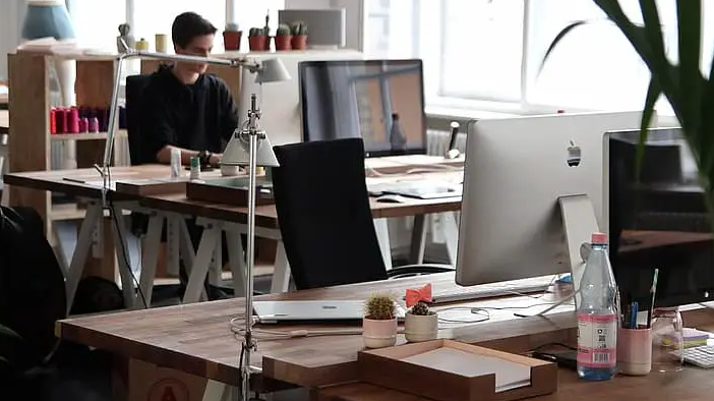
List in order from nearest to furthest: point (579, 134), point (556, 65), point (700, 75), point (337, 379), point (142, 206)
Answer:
1. point (700, 75)
2. point (337, 379)
3. point (579, 134)
4. point (142, 206)
5. point (556, 65)

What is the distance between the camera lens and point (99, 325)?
8.69ft

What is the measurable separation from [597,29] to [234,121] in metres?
1.97

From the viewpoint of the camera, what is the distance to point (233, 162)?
2.57 metres

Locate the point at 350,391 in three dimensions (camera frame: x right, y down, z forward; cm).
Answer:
(-1, 31, 223)

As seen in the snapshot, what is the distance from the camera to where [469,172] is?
261cm

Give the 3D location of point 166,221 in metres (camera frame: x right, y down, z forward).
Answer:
(-0.73, 0.08, 5.21)

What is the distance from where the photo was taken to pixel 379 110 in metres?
4.95

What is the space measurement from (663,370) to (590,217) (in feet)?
1.29

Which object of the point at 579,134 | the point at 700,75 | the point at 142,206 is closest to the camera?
the point at 700,75

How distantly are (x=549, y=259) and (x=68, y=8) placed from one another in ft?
25.1

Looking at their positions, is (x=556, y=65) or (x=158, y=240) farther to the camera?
(x=556, y=65)

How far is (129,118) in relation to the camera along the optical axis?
541cm

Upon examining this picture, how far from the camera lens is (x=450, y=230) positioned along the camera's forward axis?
528 cm

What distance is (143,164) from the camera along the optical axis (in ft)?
17.7

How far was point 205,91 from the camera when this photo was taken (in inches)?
219

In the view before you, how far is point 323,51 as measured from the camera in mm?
6405

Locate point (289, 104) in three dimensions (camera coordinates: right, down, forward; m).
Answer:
(-0.23, -0.33, 4.70)

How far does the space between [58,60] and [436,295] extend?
369cm

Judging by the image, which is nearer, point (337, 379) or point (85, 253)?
point (337, 379)

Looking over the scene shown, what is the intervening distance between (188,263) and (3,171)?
2921 mm

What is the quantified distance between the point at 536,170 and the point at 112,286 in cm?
287

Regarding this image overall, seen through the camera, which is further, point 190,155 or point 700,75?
point 190,155
